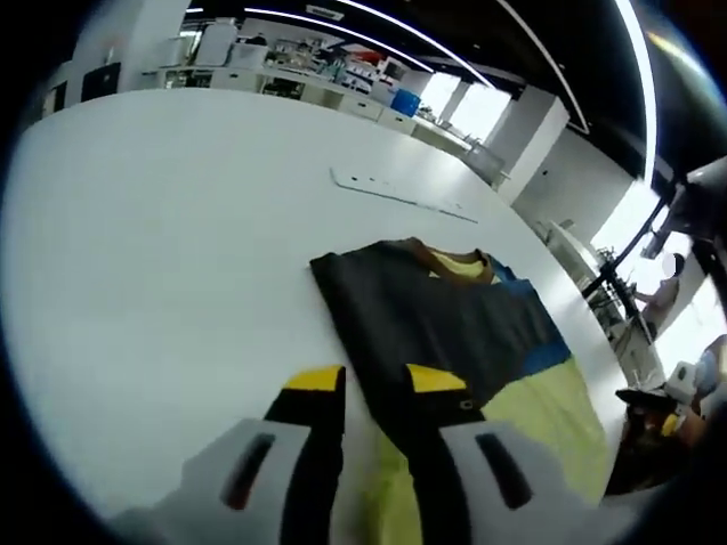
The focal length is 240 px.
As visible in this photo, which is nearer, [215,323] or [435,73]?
[215,323]

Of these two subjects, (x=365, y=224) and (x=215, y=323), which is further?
(x=365, y=224)

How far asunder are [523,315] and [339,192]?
0.279 m

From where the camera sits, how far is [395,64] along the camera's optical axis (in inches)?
142.05

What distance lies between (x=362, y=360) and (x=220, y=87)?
89.37 inches

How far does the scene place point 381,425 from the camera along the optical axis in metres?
0.116

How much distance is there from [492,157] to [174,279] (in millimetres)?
2979

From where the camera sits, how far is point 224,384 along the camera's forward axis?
0.101 m

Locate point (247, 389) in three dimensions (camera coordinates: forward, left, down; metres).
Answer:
(0.105, 0.062, 0.062)

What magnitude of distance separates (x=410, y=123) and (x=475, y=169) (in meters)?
0.931

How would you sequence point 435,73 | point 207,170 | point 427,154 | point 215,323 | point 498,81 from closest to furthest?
point 215,323, point 207,170, point 427,154, point 498,81, point 435,73

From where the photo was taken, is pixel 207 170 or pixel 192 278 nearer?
pixel 192 278

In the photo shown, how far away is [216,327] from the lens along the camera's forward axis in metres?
0.120

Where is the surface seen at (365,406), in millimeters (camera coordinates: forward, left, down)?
(123, -1, 77)

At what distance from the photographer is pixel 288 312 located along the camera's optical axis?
0.149 m

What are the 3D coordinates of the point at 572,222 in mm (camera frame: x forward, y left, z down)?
(2134, -2631, -612)

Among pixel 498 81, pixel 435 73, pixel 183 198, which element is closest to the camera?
pixel 183 198

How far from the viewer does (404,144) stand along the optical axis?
2.235ft

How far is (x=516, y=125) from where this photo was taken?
2.951 m

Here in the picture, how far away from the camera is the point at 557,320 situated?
0.304 metres

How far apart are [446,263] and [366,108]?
2163 millimetres

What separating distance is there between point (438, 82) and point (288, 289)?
292.36 inches

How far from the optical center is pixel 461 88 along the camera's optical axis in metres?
4.456
